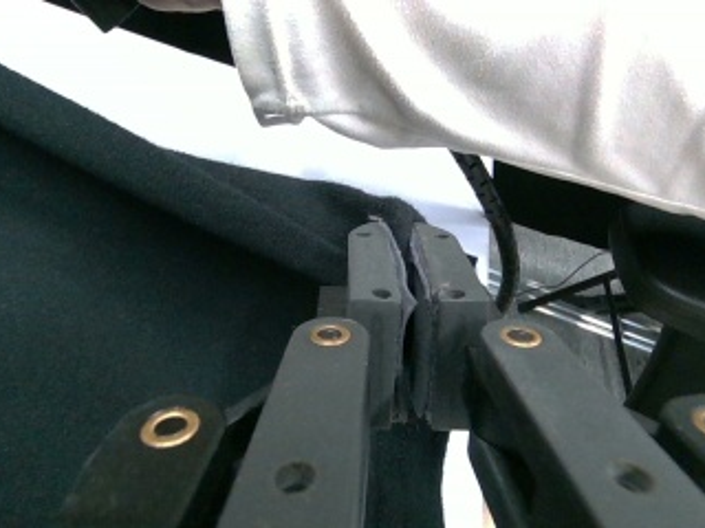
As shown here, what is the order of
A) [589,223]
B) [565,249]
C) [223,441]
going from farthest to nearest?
[565,249] > [589,223] > [223,441]

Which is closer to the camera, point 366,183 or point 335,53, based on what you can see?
point 335,53

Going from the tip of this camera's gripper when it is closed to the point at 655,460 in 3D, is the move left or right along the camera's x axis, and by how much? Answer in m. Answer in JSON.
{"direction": "right", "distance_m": 0.020}

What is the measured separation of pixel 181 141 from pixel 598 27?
0.613ft

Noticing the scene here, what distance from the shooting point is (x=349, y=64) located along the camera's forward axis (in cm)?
16.9

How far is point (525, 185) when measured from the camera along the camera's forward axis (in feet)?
3.602

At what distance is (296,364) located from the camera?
0.233 feet

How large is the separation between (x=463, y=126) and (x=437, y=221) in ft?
0.272

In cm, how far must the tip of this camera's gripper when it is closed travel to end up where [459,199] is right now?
16.9

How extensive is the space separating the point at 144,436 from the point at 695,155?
192mm

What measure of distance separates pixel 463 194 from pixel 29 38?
9.93 inches

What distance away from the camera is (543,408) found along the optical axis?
0.060 m

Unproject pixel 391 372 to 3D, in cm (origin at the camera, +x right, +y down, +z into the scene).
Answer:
(0.7, 2.0, 8.9)

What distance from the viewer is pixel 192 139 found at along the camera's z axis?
24.2cm

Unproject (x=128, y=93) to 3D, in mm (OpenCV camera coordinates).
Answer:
(-117, -90, 253)

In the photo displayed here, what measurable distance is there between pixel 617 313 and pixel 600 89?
1160 millimetres

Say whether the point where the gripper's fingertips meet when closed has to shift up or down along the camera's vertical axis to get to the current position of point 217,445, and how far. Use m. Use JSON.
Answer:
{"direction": "down", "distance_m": 0.020}

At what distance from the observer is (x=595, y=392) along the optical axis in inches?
2.45

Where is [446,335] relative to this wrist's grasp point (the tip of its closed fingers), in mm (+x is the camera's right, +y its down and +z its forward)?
(3, 11, -25)

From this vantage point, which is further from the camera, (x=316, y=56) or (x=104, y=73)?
(x=104, y=73)

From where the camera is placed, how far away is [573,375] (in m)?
0.066

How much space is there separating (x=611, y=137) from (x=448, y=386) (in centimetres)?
12.8

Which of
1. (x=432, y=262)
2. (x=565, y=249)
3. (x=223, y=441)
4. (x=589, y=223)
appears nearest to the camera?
(x=223, y=441)

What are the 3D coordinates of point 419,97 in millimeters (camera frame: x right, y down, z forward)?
(24, -59, 168)

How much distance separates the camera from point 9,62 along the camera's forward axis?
0.798 feet

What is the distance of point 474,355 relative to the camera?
81mm
